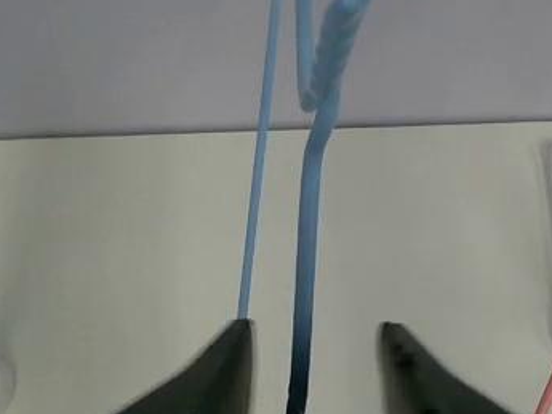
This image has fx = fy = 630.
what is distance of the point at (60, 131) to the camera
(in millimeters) 594
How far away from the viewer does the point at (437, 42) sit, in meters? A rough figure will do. 0.49
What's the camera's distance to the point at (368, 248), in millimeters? 560
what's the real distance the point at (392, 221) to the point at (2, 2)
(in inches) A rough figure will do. 14
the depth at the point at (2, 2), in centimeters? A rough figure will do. 43
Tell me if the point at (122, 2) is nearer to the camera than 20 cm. nope
